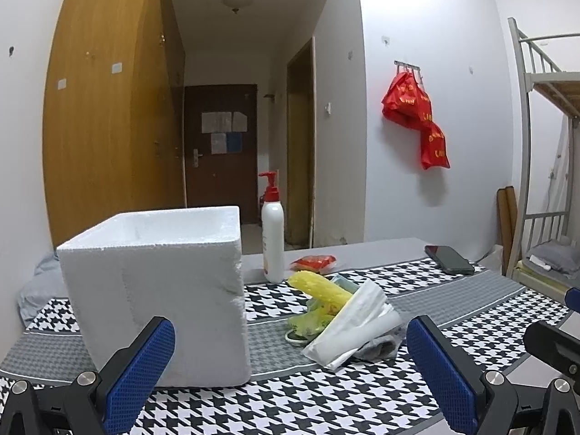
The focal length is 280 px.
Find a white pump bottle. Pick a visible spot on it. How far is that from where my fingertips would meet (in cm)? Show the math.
Where the fingertips would meet: at (289, 309), depth ≈ 13.1 cm
White pump bottle: at (272, 238), depth ≈ 48.9 cm
Forward = object depth - fingertip depth = 48.9 - 13.1 = 35.8 cm
Right of the fingertips ≈ -3.0 cm
Down from the fingertips ≈ -3.1 cm
Distance = √(forward² + right² + down²) = √(35.8² + (-3.0)² + (-3.1)²) = 36.1 cm
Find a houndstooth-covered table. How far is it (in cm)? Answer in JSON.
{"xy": [288, 411], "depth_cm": 23.1}
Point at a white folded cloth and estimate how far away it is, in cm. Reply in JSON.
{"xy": [352, 323], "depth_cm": 32.0}
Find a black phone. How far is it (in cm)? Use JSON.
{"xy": [450, 259], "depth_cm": 57.2}
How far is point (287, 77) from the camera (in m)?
2.720
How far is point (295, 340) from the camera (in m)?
0.335
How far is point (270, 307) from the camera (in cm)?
43.1
